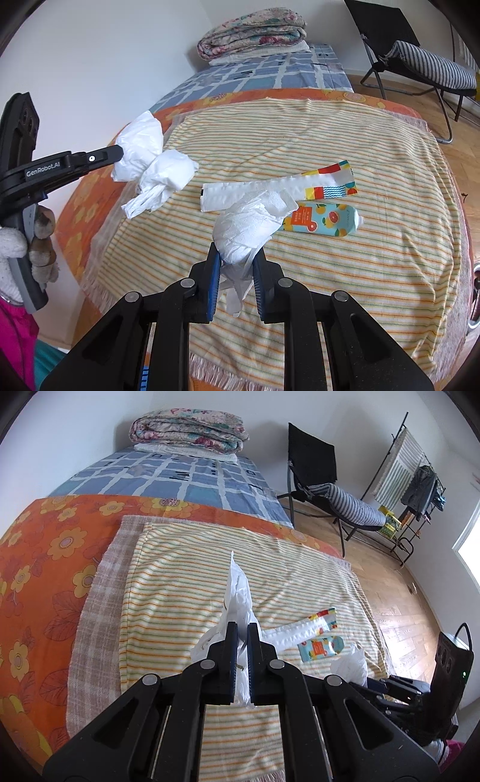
**Question:** how far is the crumpled white tissue wad seen at (245, 227) from the fruit-print tube seen at (323, 220) in real life
A: 11.9 cm
B: 6.5 cm
C: 21.9 cm
D: 3.5 cm
**Answer:** A

**Question:** Can you tell how far the crumpled white tissue wad seen at (245, 227) is from the camera?
A: 10.6 cm
B: 7.5 cm
**Answer:** A

**Question:** Does the fruit-print tube seen at (323, 220) fall at a range of less than 40 cm from the camera?
A: No
B: Yes
**Answer:** B

**Question:** Estimate the distance from the camera to point (326, 321).
A: 6.0 cm
B: 1.4 cm
C: 2.9 cm
**Answer:** A

**Question:** Say the depth of point (168, 208).
A: 46.9 cm
B: 27.4 cm
C: 16.0 cm
**Answer:** B

**Question:** Depth of point (328, 282) from the viewer?
A: 40.0 cm
B: 15.2 cm
C: 24.6 cm
D: 64.8 cm
**Answer:** B

**Question:** What depth does the camera see point (275, 132) at?
A: 17.3 cm
B: 30.6 cm
C: 54.1 cm
D: 9.8 cm
**Answer:** B

**Question:** How distant is point (231, 334) from point (326, 321)?
A: 8.4 cm
B: 12.8 cm
**Answer:** B

